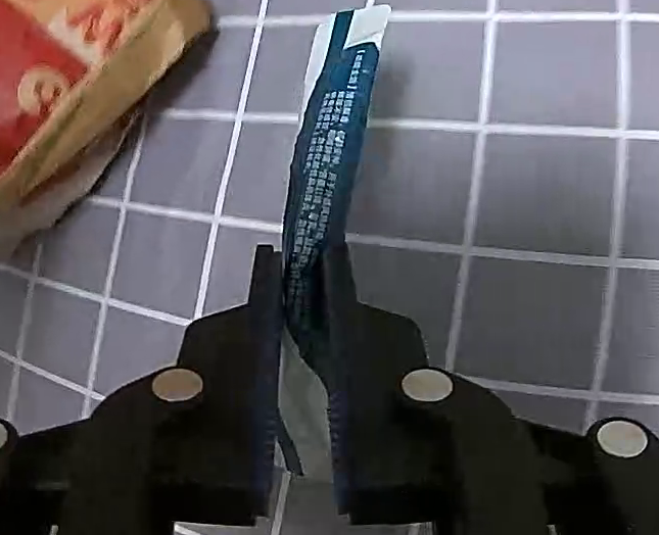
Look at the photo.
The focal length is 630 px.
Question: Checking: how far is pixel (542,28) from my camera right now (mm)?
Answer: 159 millimetres.

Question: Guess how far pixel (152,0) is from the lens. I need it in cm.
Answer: 17.7 centimetres.

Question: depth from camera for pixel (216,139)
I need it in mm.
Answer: 196 millimetres.

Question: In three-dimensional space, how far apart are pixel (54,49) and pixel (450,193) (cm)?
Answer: 12.4 centimetres.

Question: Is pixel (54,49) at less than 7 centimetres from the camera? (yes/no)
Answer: No.

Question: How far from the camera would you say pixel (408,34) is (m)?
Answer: 0.175 metres.

